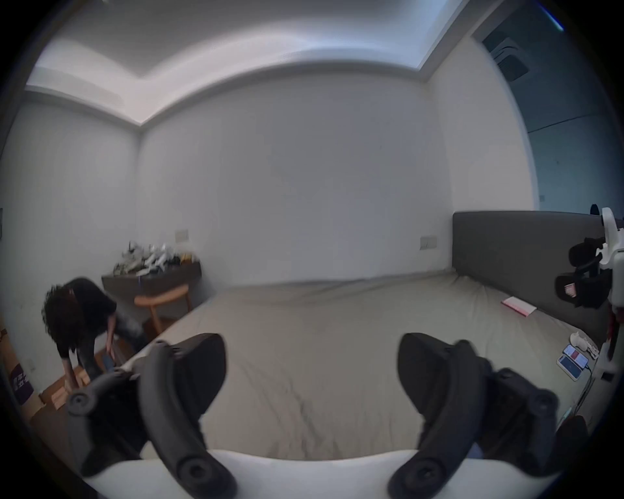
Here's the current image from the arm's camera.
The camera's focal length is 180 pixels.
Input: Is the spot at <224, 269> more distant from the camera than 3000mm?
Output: nope
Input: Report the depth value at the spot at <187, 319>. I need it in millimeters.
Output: roughly 884mm
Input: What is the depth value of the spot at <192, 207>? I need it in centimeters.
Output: roughly 141.5cm
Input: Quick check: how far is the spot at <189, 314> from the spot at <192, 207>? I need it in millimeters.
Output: roughly 970mm
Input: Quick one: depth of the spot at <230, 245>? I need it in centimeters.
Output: roughly 144.7cm
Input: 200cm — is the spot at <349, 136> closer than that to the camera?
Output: yep
